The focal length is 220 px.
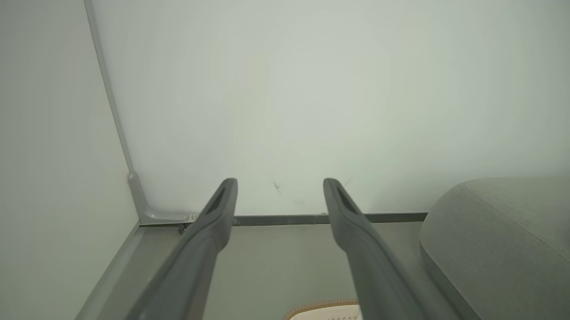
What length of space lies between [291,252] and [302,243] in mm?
57

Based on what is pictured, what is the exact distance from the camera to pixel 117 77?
2.027 feet

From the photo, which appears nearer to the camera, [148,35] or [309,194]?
[148,35]

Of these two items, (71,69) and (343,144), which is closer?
(71,69)

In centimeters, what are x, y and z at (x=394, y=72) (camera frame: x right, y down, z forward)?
(34.2, -25.7, 67.5)

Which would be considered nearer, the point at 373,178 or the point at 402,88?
the point at 402,88

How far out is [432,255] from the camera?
0.629 m

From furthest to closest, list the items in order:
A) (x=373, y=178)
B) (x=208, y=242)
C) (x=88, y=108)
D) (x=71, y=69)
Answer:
(x=373, y=178) > (x=88, y=108) > (x=71, y=69) > (x=208, y=242)

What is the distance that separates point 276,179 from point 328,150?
0.217 meters

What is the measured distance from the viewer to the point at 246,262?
28.18 inches

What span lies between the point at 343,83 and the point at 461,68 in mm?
389

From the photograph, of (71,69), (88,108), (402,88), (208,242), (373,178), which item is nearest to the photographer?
(208,242)

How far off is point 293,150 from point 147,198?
1.827ft

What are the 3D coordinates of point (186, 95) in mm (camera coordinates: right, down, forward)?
(-297, -179, 658)

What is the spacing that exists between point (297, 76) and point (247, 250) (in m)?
0.604

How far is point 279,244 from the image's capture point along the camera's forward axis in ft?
2.595

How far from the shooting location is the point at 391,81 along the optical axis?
0.686 m

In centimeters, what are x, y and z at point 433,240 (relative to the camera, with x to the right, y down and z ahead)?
(43.5, 25.1, 62.4)

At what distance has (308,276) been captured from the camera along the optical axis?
0.683 meters

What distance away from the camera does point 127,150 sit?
69.4cm

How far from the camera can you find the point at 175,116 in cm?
68.0

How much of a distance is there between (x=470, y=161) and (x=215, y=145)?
971mm

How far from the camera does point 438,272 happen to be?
613 mm
